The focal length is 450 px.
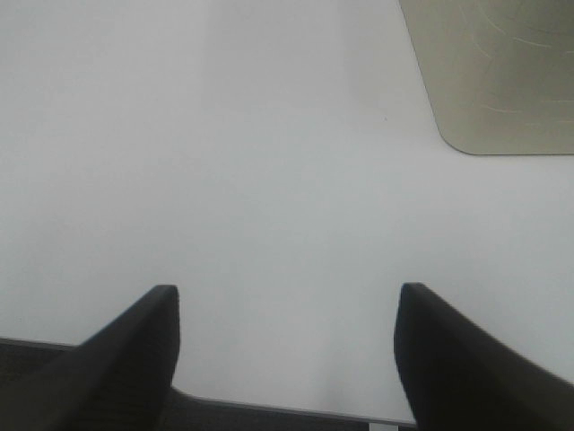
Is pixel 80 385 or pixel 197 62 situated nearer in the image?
pixel 80 385

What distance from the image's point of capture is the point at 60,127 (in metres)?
0.417

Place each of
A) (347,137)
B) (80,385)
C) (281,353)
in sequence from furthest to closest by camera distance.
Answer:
(347,137)
(281,353)
(80,385)

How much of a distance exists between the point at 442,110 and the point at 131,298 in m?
0.310

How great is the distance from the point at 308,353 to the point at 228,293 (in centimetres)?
7.3

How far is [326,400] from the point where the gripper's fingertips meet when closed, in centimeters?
20.6

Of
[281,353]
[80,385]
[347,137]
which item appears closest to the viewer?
[80,385]

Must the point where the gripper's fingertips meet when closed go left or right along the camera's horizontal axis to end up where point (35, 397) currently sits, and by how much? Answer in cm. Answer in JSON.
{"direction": "left", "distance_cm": 3.8}

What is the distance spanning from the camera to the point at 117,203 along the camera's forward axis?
37.5 centimetres

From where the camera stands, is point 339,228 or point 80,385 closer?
point 80,385

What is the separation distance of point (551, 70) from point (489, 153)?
9.9 centimetres

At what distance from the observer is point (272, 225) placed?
1.203ft

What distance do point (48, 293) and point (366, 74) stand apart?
348 millimetres

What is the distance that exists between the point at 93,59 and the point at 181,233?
0.761 ft

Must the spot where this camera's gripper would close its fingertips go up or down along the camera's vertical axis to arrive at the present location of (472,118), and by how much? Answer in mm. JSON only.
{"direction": "up", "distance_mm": 100}

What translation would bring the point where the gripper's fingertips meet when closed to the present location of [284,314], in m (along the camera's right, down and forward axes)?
(-0.002, 0.052, 0.208)

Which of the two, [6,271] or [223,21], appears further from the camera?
[223,21]

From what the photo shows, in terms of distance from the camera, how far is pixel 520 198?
386 mm

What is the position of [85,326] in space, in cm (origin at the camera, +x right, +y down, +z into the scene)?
(-14.3, 8.9, 32.0)

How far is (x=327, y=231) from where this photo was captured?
0.365 meters

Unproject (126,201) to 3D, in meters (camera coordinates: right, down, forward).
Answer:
(-0.134, 0.001, 0.376)

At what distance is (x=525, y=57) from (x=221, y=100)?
261 mm

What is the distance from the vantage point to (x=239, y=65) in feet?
1.531

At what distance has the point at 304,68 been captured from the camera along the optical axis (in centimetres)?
46.6

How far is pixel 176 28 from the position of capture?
1.627 feet

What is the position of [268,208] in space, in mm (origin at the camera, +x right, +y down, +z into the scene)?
(-16, 7, 375)

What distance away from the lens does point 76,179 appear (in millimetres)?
387
